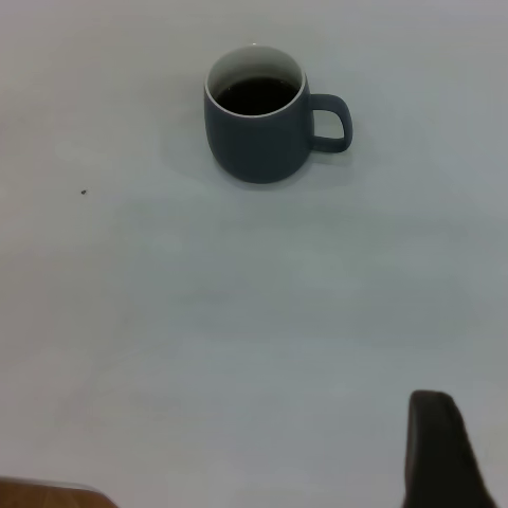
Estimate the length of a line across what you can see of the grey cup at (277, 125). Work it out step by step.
True size ≈ 11.6 cm
Edge pixels: (242, 49), (298, 169)
Apparent size = √((298 - 242)² + (169 - 49)²) = 132 px
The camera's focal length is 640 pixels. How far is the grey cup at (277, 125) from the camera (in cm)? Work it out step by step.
Distance = focal length · true size / apparent size = 640 · 11.6 / 132 = 56.2 cm
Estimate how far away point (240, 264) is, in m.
0.540
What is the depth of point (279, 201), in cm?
57.1
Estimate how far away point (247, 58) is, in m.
0.576
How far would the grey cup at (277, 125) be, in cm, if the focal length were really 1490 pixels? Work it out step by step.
Distance = focal length · true size / apparent size = 1490 · 11.6 / 132 = 130.9 cm
